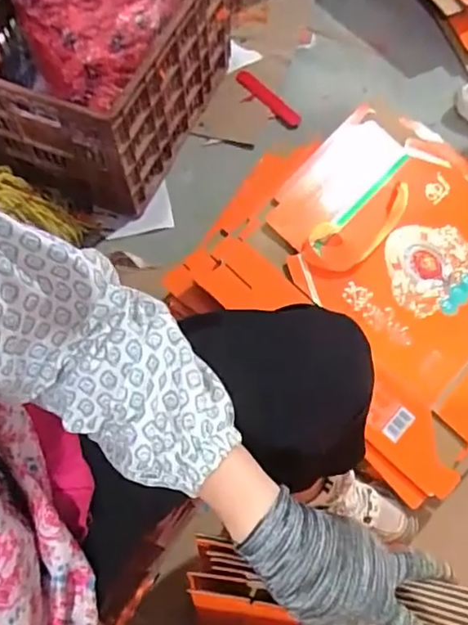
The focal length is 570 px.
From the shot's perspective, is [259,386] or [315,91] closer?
[259,386]

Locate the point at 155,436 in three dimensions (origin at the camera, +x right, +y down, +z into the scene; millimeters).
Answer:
(-54, 87, 390)

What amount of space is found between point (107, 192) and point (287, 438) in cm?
77.1

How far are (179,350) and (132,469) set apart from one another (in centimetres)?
8.9

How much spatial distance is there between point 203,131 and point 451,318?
0.657m

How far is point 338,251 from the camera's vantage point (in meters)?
0.867

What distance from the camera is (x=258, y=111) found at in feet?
4.118

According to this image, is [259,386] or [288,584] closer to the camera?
[288,584]

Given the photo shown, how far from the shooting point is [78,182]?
3.618ft

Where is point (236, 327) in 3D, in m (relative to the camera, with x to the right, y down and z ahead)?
(0.002, 0.013, 0.466)

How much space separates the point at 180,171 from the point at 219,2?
34.3 cm

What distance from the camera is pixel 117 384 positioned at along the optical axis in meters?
0.398

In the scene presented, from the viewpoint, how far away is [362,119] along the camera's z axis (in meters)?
1.029

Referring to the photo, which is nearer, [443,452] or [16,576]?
[16,576]

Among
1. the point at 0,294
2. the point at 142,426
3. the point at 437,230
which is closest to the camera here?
the point at 0,294

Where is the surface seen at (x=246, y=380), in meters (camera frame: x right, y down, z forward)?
(0.010, 0.057, 0.464)

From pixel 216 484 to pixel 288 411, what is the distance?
4.15 inches

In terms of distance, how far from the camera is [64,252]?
1.162 ft

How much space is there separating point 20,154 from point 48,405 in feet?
2.597

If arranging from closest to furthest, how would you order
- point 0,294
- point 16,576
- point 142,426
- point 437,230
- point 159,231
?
1. point 0,294
2. point 142,426
3. point 16,576
4. point 437,230
5. point 159,231

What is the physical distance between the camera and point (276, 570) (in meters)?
0.362

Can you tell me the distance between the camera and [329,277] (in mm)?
866

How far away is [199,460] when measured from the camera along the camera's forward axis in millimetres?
379
